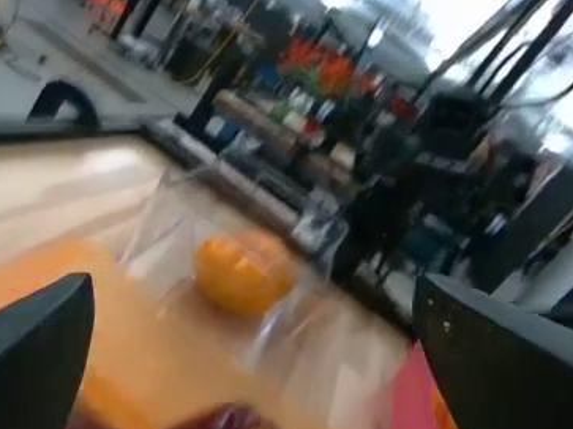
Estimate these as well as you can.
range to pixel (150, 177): 0.7 m
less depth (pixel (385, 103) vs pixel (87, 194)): pixel (87, 194)
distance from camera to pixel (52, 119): 0.6 m
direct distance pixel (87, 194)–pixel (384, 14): 4.7 m
